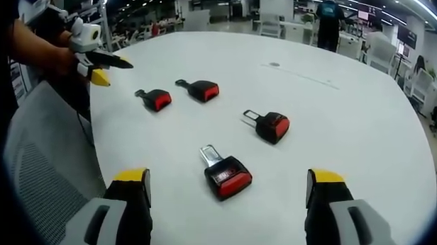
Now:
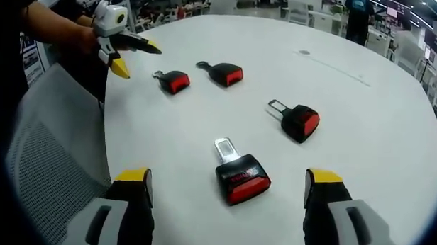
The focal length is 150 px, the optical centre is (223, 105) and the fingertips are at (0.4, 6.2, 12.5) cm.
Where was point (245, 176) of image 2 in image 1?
[230, 173]
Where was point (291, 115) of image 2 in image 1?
[264, 121]
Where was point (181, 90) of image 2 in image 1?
[164, 107]
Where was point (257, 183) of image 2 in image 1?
[241, 178]
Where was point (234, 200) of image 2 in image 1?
[223, 195]
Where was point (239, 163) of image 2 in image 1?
[224, 163]
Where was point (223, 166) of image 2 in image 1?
[210, 167]
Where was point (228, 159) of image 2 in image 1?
[214, 162]
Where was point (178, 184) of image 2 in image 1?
[171, 187]
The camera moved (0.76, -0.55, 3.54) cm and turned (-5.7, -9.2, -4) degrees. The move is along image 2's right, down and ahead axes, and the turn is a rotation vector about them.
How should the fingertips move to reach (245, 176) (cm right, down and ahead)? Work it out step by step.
Match in image 1: (230, 173)
Lens distortion: small
Without the rotation = (230, 173) rotated by (5.7, 9.2, 4) degrees = (250, 158)
Disparity in y = 158 - 176 = -18 px
Pixels from centre = 158 - 105 = 53 px
Depth = (focal length · move down - pixels from centre · move ahead) / disparity = (150 · (-0.55) - 53 · 3.54) / (-18) = (-82.5 - 187.62) / (-18) = -270.12 / (-18) = 15.0 cm
Right of the camera ≈ 2.3 cm
Down from the camera ≈ 7.8 cm
Offset = (right, down, depth) - fingertips = (2.3, 7.8, 15.0) - (0.4, 6.2, 12.5) = (1.9, 1.6, 2.5) cm
Between the fingers? no
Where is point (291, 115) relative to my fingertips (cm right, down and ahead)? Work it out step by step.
Match in image 1: (264, 121)
Lens distortion: small
Without the rotation = (264, 121) rotated by (5.7, 9.2, 4) degrees = (290, 110)
Disparity in y = 110 - 115 = -5 px, too small to triangulate
Depth ≈ 20.8 cm
Right of the camera ≈ 10.2 cm
Down from the camera ≈ 1.4 cm
Offset = (right, down, depth) - fingertips = (10.2, 1.4, 20.8) - (0.4, 6.2, 12.5) = (9.8, -4.8, 8.3) cm
Between the fingers? no
